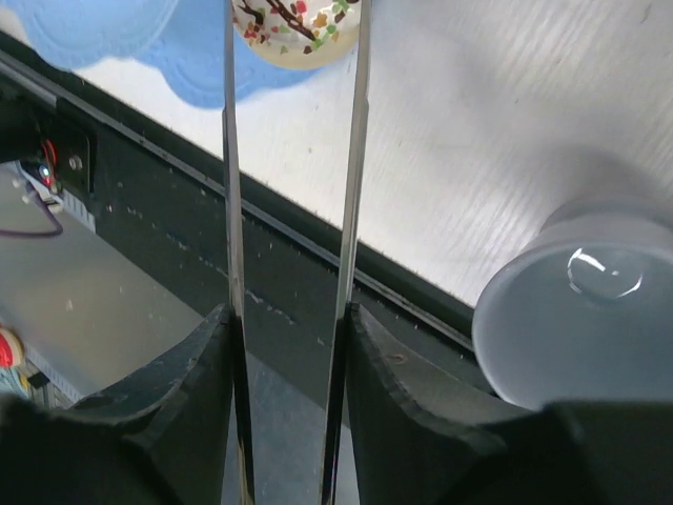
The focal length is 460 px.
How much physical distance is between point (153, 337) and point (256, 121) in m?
0.301

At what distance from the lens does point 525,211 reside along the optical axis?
258 mm

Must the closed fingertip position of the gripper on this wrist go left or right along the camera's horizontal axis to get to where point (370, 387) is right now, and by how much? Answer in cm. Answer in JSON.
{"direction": "right", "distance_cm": 2.2}

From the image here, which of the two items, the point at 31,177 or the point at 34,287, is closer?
the point at 31,177

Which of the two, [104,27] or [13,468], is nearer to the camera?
[13,468]

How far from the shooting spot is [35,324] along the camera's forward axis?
662 mm

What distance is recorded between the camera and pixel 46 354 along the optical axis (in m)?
0.682

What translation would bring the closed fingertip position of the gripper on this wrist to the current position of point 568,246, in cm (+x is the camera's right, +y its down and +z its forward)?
(9.3, -2.1, 1.3)

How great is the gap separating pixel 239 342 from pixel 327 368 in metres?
0.258

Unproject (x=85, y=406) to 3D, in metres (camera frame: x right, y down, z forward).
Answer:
(-0.037, 0.023, 0.063)

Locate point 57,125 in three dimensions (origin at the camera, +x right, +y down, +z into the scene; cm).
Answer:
(-28.4, -12.9, 43.6)

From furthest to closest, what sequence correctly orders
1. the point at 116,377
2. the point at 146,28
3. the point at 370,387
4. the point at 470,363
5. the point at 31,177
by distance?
1. the point at 116,377
2. the point at 31,177
3. the point at 470,363
4. the point at 146,28
5. the point at 370,387

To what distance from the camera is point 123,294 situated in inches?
19.58

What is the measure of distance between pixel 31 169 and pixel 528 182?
0.533 meters

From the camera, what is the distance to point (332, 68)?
0.918ft

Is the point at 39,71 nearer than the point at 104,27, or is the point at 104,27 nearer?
the point at 104,27

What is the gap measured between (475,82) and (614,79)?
0.061m

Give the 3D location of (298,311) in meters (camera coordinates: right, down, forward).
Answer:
(-0.032, 0.049, 0.371)

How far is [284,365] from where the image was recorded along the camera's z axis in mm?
402

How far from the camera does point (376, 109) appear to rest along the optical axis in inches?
10.87

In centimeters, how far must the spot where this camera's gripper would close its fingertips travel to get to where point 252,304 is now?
25.5

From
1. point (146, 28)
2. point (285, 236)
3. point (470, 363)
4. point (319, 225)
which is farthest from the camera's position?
point (285, 236)

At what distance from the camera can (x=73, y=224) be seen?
500 millimetres

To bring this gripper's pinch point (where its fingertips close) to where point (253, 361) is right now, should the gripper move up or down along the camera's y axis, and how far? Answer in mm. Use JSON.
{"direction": "down", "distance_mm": 84}

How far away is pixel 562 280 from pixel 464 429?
21.6cm

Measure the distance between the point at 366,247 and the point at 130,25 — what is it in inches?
7.48

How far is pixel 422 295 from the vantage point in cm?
30.6
